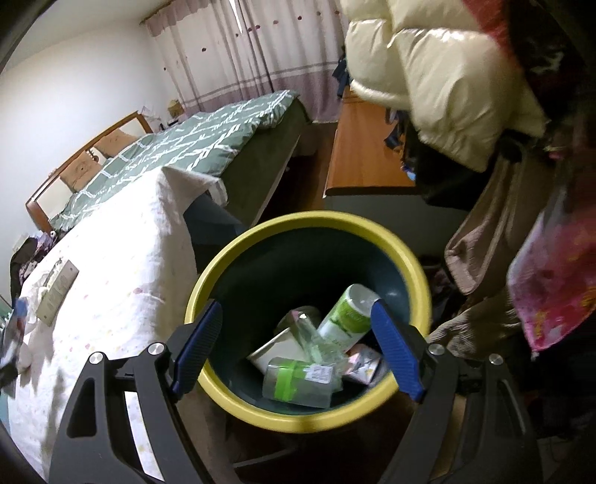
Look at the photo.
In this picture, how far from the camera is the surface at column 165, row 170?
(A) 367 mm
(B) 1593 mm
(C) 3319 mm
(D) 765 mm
(A) 367 mm

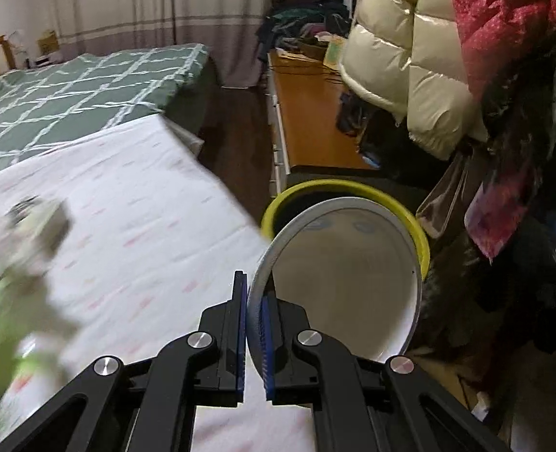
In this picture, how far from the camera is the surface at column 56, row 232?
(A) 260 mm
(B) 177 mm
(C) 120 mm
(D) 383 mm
(A) 260 mm

